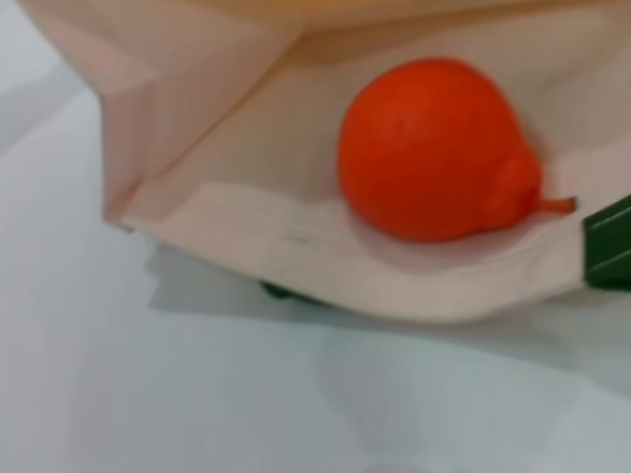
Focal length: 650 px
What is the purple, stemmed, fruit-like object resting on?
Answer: It is red-orange, not purple; it rests on pale paper-like material.
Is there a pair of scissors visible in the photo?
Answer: No, there is not.
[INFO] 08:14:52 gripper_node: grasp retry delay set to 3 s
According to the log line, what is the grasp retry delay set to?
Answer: The grasp retry delay is set to 3 s.
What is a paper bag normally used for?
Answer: Carrying or holding items.
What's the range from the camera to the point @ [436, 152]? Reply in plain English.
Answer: Around 26 cm.
